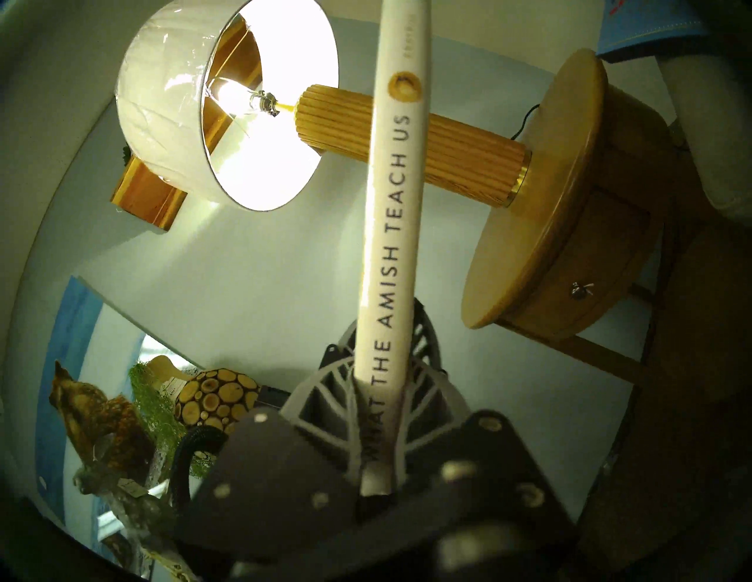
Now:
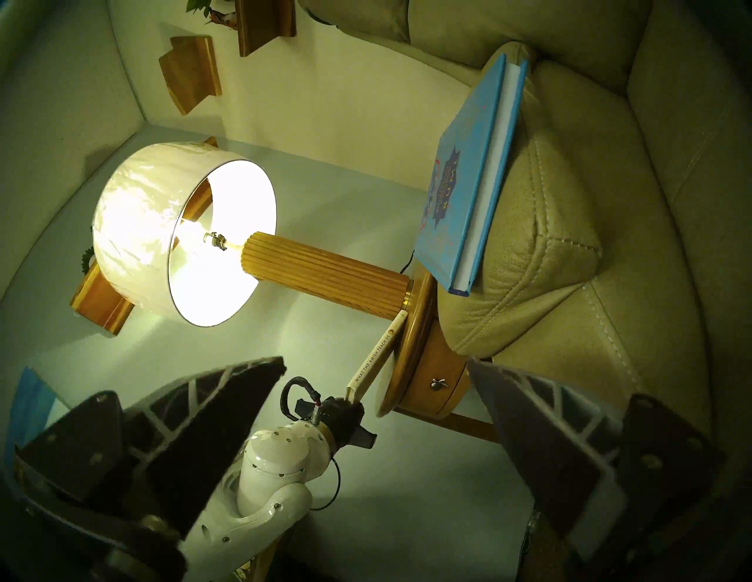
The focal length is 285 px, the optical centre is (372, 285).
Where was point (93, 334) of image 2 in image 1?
[143, 232]
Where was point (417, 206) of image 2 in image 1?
[513, 78]
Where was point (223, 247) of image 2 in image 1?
[275, 110]
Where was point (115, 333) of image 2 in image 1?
[166, 229]
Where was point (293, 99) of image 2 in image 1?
out of view
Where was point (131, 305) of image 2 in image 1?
[182, 195]
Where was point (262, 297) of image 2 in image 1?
[323, 185]
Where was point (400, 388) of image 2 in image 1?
[524, 290]
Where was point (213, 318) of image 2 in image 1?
[269, 203]
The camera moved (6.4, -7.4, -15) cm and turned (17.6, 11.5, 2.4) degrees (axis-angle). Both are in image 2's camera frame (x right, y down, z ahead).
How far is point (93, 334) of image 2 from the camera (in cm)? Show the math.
Match in image 1: (143, 232)
Lens distortion: too large to triangulate
Estimated depth ≈ 91.4 cm
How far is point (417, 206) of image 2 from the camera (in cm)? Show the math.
Match in image 1: (513, 78)
Lens distortion: too large to triangulate
Estimated depth ≈ 136.1 cm
